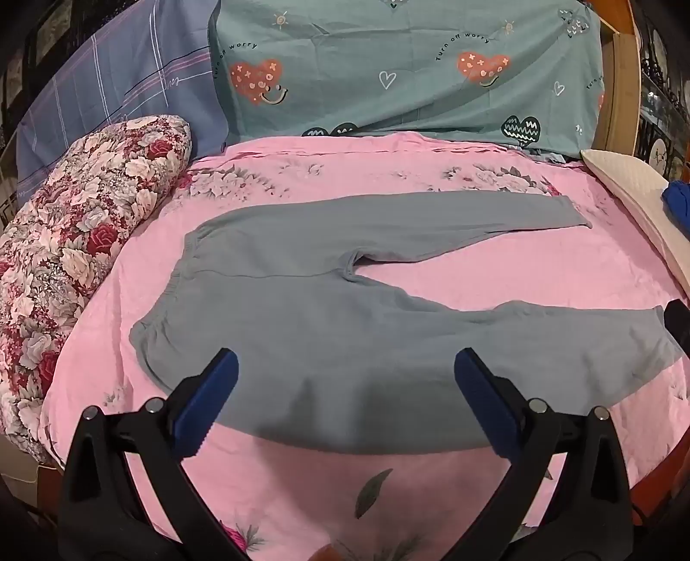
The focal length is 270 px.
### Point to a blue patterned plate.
Not in view

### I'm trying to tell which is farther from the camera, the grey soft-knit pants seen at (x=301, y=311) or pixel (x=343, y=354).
The grey soft-knit pants seen at (x=301, y=311)

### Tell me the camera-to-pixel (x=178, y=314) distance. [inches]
10 in

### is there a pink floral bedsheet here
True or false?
True

